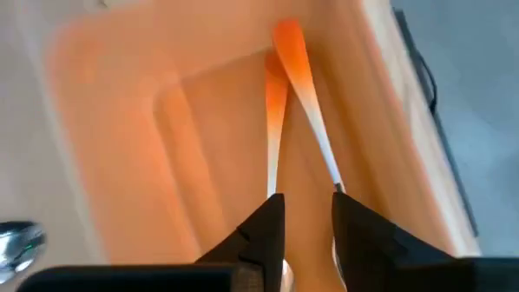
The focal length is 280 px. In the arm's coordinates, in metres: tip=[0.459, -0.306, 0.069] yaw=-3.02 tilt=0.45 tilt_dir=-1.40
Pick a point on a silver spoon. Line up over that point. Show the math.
Silver spoon: pixel (22, 234)
Going straight down, the gripper lands at: (302, 196)
Offset right in the image ≈ -0.176 m
Offset up in the image ≈ -0.025 m
Image right, in the arm's axes = (cos(yaw), sin(yaw)) = (cos(-3.02), sin(-3.02)) = (-0.993, -0.121)
Image up, in the arm's axes = (-sin(yaw), cos(yaw)) = (0.121, -0.993)
Move = offset right × image right + offset up × image up = -0.176 × (-0.993, -0.121) + (-0.025) × (0.121, -0.993) = (0.172, 0.046) m
Target = tip + move = (0.459, -0.306) + (0.172, 0.046) = (0.631, -0.260) m
Distance to move = √(0.172² + 0.046²) = 0.178 m
Lined up before the move (within 0.02 m)? 0.178 ≥ 0.02, so no
